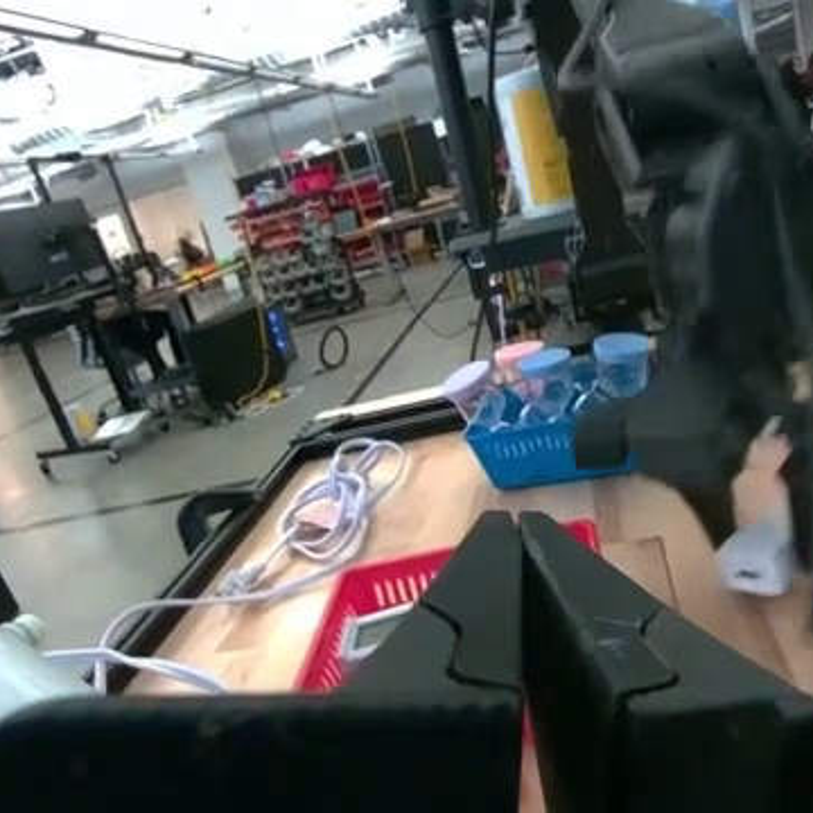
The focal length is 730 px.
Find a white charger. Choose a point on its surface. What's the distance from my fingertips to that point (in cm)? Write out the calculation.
Where the fingertips would meet: pixel (523, 541), depth ≈ 11.0 cm
White charger: pixel (753, 556), depth ≈ 39.4 cm
Ahead = object depth - fingertip depth = 39.4 - 11.0 = 28.4 cm
Right of the fingertips ≈ 15.0 cm
Down from the fingertips ≈ 5.8 cm
Total distance = sqrt(ahead^2 + right^2 + down^2) = sqrt(28.4^2 + 15.0^2 + 5.8^2) = 32.6 cm
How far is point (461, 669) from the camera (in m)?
0.062
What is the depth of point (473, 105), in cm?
115.1
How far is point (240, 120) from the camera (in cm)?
515.1
